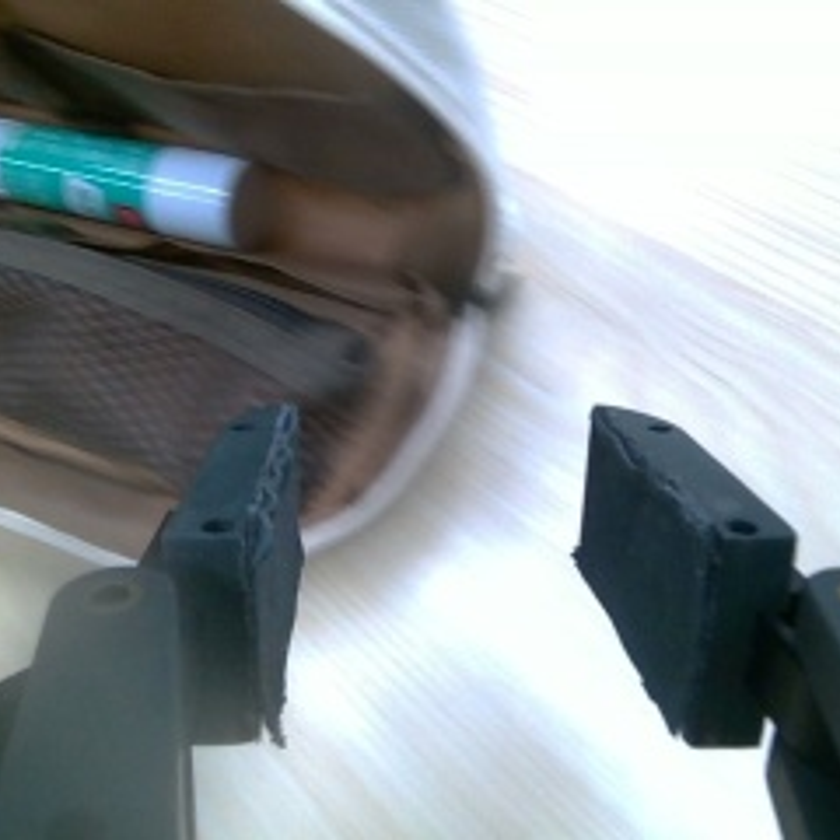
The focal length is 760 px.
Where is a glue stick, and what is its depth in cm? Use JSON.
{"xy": [173, 190], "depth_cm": 20.6}
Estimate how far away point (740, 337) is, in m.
0.196
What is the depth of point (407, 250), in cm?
16.0
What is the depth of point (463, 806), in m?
0.146
